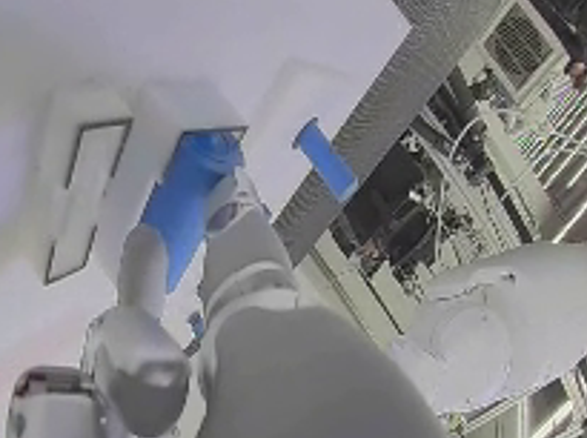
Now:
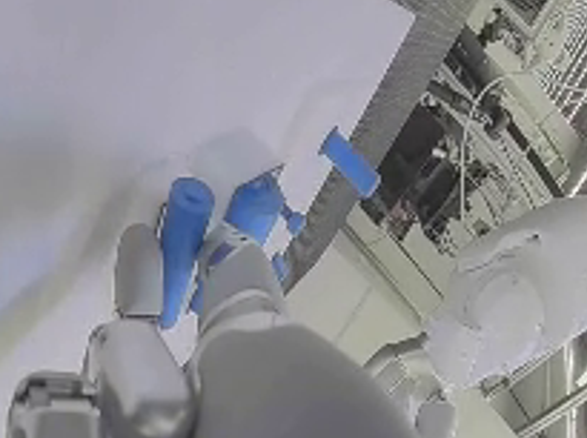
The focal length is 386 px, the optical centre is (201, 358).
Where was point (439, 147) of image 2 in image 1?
[416, 191]
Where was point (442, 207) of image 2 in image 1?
[413, 250]
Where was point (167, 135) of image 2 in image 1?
[113, 51]
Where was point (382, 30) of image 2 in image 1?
[379, 28]
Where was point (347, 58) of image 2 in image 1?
[337, 43]
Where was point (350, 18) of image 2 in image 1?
out of view
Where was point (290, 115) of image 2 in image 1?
[267, 85]
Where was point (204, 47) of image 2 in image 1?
out of view
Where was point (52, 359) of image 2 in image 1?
out of view
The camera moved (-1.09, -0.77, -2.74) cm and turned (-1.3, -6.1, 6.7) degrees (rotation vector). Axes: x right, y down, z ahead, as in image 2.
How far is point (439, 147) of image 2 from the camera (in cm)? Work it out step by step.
In image 1: (416, 191)
Lens distortion: too large to triangulate
Estimated depth ≈ 139.4 cm
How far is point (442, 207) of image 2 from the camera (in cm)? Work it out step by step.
In image 1: (413, 250)
Lens distortion: too large to triangulate
Estimated depth ≈ 156.0 cm
